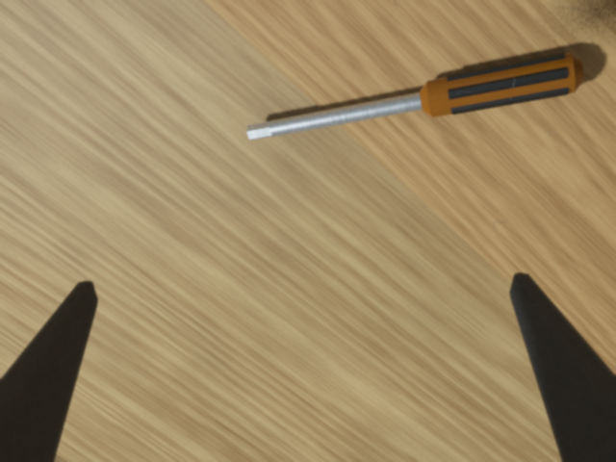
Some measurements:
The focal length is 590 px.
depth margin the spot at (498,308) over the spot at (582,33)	6.6 centimeters.
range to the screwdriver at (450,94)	20.2 centimeters.
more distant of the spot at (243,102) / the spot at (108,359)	The spot at (108,359).
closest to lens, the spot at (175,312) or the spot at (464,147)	The spot at (464,147).
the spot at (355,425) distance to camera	32.3 centimeters.
